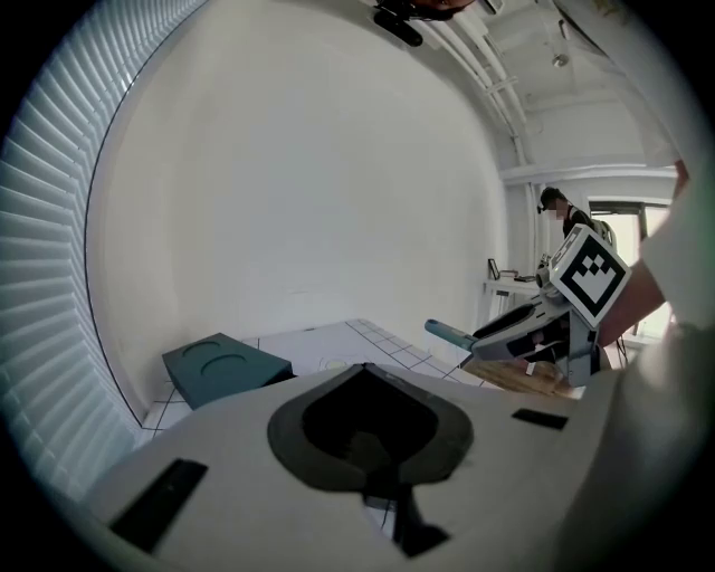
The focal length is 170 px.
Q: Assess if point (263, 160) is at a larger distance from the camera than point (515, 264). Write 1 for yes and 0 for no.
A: 0
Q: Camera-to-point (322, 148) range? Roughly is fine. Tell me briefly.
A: Somewhere near 48 centimetres.
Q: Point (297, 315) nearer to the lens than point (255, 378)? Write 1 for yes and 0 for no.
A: 0
